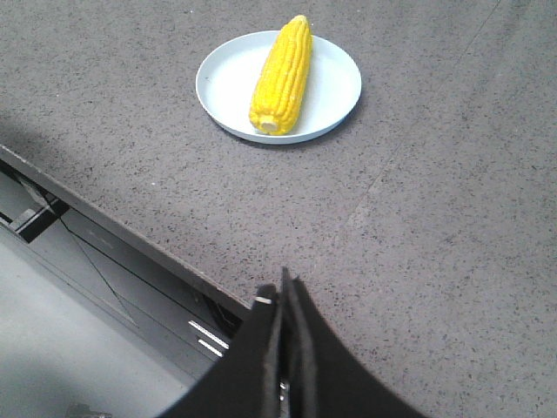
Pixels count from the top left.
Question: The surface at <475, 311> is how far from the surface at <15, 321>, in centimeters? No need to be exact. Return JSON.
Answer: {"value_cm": 128}

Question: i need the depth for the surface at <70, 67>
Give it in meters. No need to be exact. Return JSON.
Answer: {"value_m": 0.52}

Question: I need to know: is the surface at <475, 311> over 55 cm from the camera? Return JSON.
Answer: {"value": false}

